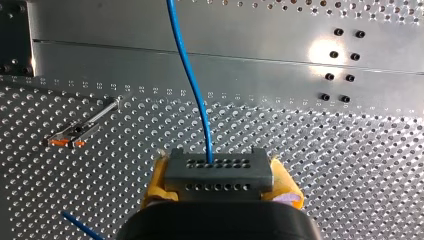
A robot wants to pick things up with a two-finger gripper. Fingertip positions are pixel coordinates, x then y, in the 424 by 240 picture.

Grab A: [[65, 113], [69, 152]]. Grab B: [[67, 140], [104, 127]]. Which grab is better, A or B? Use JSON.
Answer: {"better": "A", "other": "finger_hits_object"}

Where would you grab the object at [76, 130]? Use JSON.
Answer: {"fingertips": [[71, 118], [78, 147]]}

